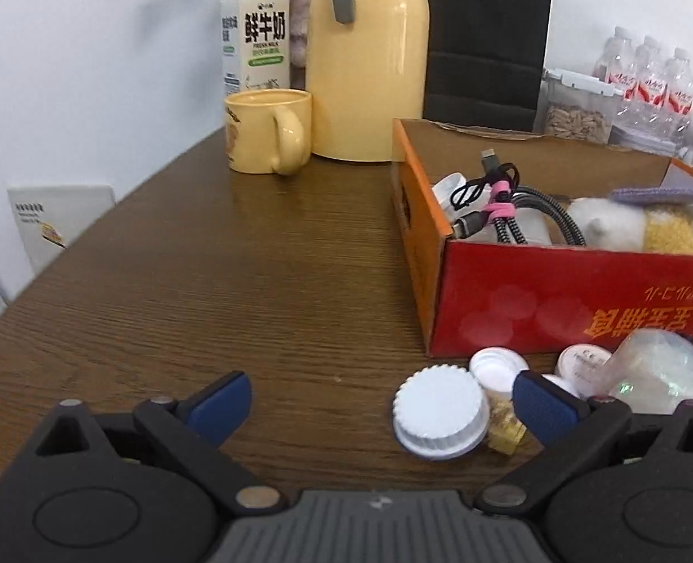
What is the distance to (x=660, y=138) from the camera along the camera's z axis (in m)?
0.500

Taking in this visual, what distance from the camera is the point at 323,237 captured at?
322 mm

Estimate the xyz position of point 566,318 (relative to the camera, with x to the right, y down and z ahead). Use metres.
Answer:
(0.112, 0.020, 0.195)

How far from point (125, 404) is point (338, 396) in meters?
0.109

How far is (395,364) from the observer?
21.3cm

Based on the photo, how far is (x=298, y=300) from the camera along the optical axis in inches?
10.11

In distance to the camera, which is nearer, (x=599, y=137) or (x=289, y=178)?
(x=289, y=178)

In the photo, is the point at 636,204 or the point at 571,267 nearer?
the point at 571,267

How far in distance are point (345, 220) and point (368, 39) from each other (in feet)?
0.664

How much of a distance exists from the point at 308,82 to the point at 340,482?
0.419m

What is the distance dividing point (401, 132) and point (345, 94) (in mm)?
141

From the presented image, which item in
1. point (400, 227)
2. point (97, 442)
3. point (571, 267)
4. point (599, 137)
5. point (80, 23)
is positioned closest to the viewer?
point (97, 442)

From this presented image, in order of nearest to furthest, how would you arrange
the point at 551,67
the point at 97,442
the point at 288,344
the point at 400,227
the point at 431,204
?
the point at 97,442 < the point at 431,204 < the point at 288,344 < the point at 400,227 < the point at 551,67

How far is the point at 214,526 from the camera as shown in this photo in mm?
53

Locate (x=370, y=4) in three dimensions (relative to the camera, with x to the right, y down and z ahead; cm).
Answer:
(1.9, -28.0, 35.9)

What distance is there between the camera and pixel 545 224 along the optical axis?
268mm

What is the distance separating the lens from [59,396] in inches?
7.23

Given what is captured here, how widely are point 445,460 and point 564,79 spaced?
0.523m

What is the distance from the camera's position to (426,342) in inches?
8.44

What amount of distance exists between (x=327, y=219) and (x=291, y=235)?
1.45 inches

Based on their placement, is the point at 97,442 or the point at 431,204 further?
the point at 431,204

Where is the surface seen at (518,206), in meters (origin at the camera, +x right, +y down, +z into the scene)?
(0.115, -0.050, 0.263)

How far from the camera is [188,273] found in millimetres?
280
